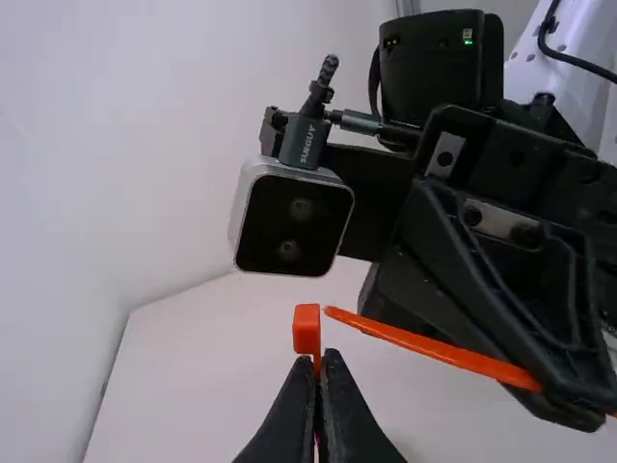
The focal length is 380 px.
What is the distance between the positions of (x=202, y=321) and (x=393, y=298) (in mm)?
681

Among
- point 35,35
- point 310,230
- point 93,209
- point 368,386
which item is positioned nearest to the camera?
point 310,230

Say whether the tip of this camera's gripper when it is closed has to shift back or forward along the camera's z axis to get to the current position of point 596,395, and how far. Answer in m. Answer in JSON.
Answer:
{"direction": "back", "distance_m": 0.017}

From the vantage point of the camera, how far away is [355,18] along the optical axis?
31.20 inches

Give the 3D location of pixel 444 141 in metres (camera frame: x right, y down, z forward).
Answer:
(0.050, -0.037, 0.148)

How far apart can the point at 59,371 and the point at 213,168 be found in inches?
18.46

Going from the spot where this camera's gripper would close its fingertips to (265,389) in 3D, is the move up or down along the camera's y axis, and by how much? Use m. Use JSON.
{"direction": "down", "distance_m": 0.189}

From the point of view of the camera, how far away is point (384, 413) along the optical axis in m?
0.46

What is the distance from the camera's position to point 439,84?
7.71 inches

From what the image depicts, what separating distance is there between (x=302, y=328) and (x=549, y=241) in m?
0.10

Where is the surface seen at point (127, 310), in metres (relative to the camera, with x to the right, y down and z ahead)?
(-0.442, 0.175, 0.875)

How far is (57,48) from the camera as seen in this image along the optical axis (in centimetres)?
67.9

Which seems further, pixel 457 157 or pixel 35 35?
pixel 35 35

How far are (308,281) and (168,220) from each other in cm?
34.5

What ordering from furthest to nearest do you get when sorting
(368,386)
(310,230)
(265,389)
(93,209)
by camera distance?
(93,209) > (265,389) > (368,386) > (310,230)

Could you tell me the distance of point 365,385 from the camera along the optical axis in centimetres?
50.5

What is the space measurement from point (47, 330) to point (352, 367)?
470 millimetres

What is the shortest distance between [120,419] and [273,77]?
685 mm

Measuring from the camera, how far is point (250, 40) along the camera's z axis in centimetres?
75.5

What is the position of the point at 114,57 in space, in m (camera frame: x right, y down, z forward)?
(-0.384, -0.337, 0.706)

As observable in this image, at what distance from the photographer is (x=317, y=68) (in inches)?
31.78

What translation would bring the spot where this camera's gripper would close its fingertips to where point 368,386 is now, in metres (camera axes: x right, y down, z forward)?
(0.069, 0.168, 0.407)

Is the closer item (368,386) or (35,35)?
(368,386)

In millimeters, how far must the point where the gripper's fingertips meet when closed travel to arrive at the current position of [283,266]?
50

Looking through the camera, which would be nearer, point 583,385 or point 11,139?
point 583,385

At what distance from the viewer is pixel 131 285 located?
868 millimetres

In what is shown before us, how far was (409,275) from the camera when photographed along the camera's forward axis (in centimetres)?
13.3
